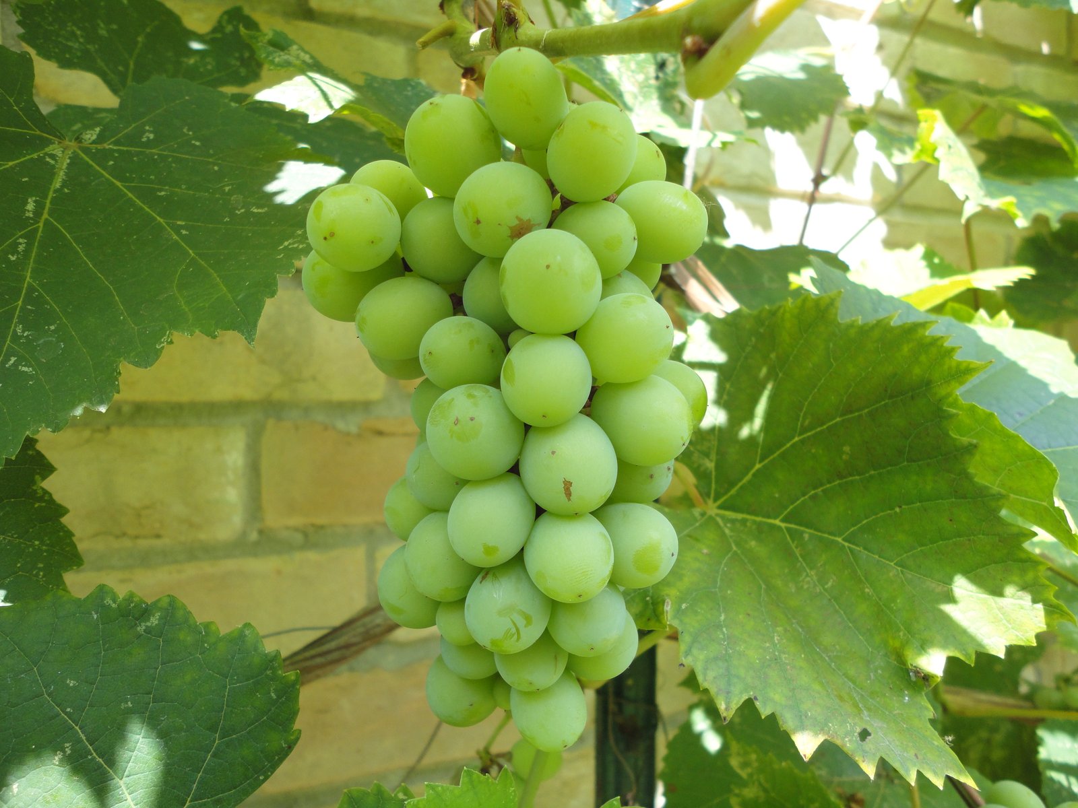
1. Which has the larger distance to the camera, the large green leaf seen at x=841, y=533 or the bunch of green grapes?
The large green leaf.
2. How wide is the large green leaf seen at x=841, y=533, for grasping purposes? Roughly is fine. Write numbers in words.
Twelve centimetres.
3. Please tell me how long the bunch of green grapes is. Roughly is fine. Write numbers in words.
Fourteen centimetres.
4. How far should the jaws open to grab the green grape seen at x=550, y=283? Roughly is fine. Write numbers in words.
Two centimetres.
